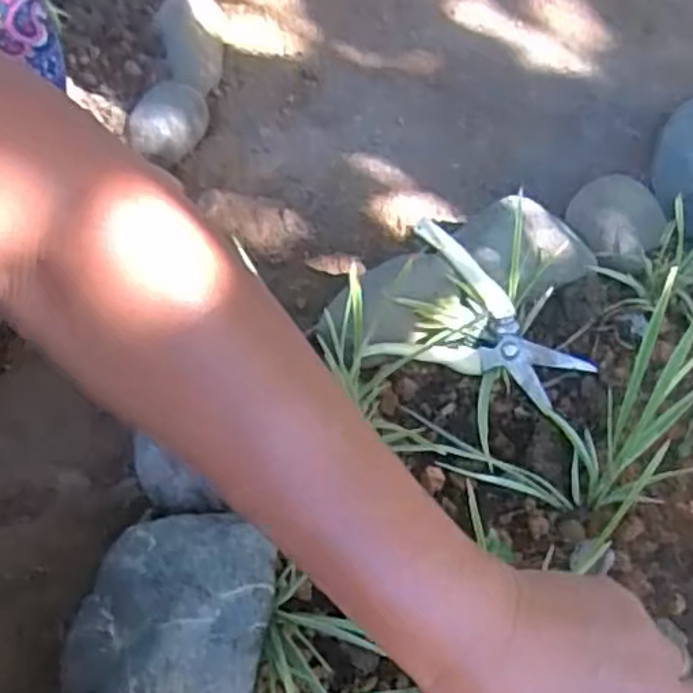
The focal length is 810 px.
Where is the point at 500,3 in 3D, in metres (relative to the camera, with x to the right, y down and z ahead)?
(0.185, -0.407, 0.977)

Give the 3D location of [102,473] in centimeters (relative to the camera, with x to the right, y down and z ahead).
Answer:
(-17.9, 9.4, 61.0)

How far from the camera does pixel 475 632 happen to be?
0.298 metres

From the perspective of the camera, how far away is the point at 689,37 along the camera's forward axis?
2.979ft

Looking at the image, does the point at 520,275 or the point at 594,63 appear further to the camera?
the point at 594,63

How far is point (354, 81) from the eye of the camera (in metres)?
0.872

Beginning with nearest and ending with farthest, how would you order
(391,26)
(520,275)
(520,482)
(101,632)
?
(101,632)
(520,482)
(520,275)
(391,26)

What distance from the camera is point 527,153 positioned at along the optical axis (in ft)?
2.610

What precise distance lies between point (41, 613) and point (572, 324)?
0.447 m

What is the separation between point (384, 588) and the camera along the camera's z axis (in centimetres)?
29.8

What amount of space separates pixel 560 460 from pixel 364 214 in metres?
0.287

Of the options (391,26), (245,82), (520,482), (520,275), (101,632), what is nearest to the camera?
(101,632)

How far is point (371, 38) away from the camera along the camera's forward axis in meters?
0.938

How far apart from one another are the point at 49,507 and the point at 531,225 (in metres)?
0.425

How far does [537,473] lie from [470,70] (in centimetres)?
48.9

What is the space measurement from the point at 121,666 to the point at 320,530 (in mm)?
233

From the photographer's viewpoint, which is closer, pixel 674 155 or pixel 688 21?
pixel 674 155

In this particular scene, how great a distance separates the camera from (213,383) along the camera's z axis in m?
0.289

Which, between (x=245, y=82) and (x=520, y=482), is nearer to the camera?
(x=520, y=482)

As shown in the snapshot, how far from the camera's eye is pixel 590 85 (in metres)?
0.863

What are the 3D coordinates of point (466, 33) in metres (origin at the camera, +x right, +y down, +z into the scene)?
(0.137, -0.352, 0.926)

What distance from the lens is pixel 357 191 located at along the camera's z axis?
74.6 cm

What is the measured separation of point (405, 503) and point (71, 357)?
132 mm
